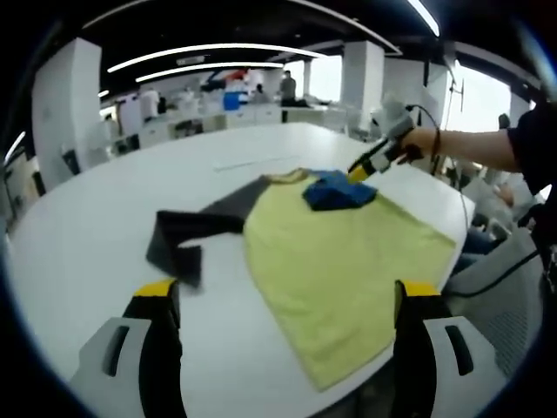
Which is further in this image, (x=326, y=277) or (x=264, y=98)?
(x=264, y=98)

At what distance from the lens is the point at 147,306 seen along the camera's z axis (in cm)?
5.8

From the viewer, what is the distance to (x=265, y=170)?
523 millimetres

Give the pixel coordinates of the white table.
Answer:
(104, 199)

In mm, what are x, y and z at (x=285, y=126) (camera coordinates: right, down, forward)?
(-1, -493, 1099)

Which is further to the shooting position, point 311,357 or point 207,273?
point 207,273

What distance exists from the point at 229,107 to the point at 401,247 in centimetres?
257.5

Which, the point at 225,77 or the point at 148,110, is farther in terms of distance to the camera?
the point at 225,77

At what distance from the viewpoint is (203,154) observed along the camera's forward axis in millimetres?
649

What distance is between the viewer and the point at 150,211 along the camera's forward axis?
1.130 feet

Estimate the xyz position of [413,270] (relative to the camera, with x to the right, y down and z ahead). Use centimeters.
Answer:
(20.9, 10.7, 23.4)

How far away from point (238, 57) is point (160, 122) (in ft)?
16.497

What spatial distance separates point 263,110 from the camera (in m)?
2.312

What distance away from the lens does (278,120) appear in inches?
98.52

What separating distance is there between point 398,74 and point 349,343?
5630 mm

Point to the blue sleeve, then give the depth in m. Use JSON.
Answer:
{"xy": [338, 192], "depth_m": 0.375}

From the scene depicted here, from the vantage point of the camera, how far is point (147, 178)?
1.580ft

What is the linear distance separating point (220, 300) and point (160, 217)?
183 mm

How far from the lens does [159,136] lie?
5.819 ft

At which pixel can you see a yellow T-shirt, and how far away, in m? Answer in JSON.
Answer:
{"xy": [339, 261], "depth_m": 0.259}
